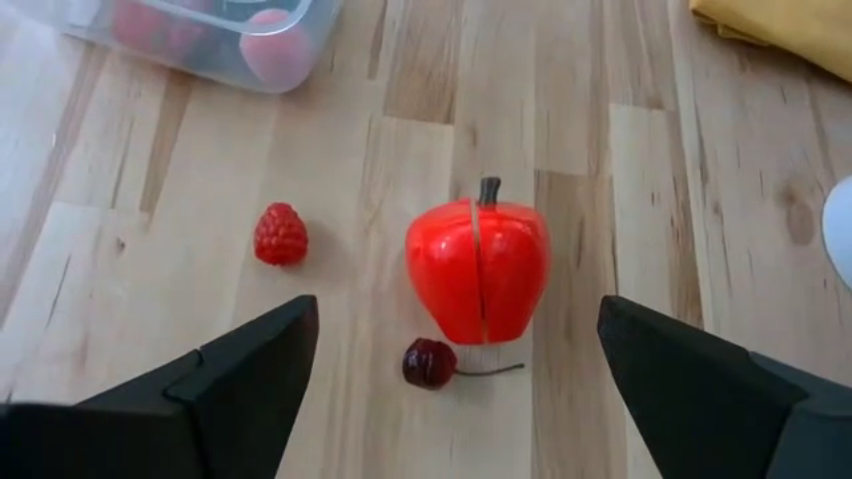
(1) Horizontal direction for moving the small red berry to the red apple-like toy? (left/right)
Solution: right
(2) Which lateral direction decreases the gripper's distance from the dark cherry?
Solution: left
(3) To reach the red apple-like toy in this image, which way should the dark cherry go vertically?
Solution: up
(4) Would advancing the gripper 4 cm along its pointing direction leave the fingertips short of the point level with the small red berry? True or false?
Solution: True
